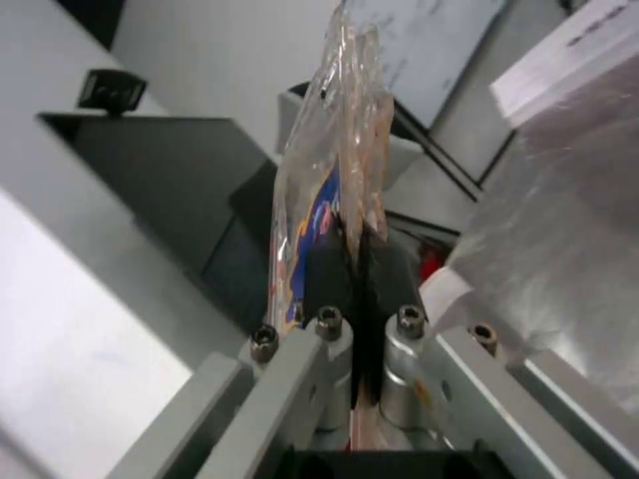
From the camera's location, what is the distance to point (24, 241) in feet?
2.675

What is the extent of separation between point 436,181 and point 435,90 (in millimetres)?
596

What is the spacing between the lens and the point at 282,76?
2.815m

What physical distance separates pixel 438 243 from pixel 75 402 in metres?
2.582

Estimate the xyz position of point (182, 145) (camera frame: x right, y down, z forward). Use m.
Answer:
(-0.474, -0.247, 1.124)

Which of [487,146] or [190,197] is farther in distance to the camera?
[487,146]

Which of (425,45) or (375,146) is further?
(425,45)

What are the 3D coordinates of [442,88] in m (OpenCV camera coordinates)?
(0.926, -0.857, 2.425)

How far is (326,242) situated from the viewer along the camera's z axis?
12.1cm

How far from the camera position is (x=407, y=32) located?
2.418 m

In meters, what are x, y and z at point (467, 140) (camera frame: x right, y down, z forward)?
(1.243, -0.628, 2.715)

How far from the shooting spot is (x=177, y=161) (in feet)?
3.408

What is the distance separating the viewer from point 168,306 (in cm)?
89.1

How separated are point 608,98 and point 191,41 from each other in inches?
127.44

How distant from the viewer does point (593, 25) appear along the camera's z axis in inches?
7.11

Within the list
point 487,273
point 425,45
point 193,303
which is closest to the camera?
point 487,273

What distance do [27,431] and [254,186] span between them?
899 mm

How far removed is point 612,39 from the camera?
6.96 inches

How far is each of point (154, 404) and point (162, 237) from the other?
0.336 metres

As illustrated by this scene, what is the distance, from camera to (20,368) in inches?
35.57

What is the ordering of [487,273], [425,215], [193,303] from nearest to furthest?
[487,273], [193,303], [425,215]

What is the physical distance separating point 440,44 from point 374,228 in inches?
104.76

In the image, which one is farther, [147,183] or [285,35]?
[285,35]
